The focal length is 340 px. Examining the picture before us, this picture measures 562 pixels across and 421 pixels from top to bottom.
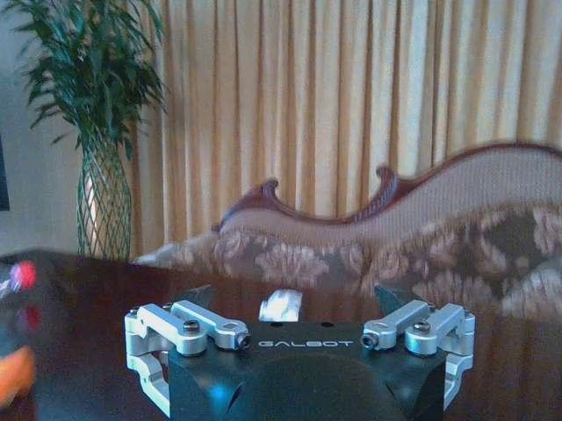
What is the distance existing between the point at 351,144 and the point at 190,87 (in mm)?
1228

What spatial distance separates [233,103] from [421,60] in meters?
1.200

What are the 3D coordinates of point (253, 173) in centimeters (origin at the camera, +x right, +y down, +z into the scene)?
(-16.6, -27.6, 239.5)

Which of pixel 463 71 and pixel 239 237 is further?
pixel 463 71

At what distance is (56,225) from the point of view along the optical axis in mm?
2600

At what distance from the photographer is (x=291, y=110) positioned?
222.7 centimetres

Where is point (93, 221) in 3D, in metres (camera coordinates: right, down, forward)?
(-1.151, 0.054, 2.143)

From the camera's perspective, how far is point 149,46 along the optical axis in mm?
2003

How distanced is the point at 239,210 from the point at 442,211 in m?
0.982

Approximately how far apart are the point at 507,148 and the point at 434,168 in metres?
0.284

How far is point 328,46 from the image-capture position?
2089 millimetres

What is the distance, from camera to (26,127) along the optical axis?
7.630 ft

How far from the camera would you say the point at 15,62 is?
2256mm

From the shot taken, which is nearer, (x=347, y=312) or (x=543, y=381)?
(x=543, y=381)

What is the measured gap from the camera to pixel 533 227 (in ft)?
3.806

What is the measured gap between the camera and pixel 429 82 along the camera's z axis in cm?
192.1

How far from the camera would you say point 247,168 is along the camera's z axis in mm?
2403

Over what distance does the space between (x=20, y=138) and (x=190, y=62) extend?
1264mm

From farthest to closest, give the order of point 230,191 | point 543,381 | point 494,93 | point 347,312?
point 230,191, point 494,93, point 347,312, point 543,381

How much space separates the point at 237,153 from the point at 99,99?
3.001 feet

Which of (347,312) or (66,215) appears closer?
(347,312)

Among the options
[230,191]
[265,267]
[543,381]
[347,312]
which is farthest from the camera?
[230,191]

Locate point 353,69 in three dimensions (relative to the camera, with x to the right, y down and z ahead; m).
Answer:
(0.458, -0.862, 2.059)
